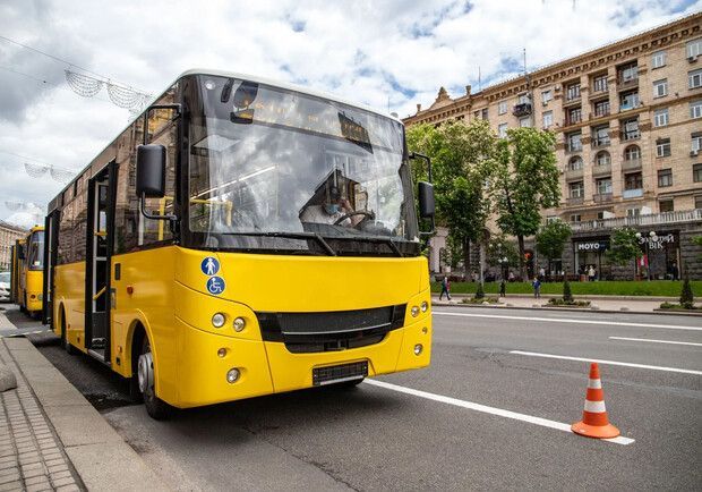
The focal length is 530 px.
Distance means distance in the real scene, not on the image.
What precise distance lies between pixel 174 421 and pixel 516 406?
3.56 m

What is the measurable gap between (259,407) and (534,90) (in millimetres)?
56575

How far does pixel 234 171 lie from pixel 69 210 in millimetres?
6109

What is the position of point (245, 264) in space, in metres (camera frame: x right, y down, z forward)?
(-0.88, 0.15, 4.36)

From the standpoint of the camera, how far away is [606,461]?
4012 millimetres

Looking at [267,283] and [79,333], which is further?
[79,333]

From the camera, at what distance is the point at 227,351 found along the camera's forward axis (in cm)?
426

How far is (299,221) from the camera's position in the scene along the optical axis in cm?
475

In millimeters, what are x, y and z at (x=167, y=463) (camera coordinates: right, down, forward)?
(-1439, 1696, 4117)

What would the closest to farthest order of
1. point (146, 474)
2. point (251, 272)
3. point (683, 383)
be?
point (146, 474) < point (251, 272) < point (683, 383)

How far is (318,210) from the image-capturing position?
491 cm

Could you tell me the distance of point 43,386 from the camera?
252 inches

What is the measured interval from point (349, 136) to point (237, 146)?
1.29 metres

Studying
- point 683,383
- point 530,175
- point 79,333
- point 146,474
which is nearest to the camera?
point 146,474

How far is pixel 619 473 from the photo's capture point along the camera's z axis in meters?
3.79

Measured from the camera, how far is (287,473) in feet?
12.7

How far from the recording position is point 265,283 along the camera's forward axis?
4418 millimetres

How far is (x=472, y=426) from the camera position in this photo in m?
4.94

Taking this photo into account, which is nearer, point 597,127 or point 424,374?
point 424,374

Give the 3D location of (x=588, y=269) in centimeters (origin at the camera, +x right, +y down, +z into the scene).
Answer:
(2213, 217, 4909)

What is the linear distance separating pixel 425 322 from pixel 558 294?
30.1 metres

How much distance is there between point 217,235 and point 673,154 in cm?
5008

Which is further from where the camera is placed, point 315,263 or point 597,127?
point 597,127
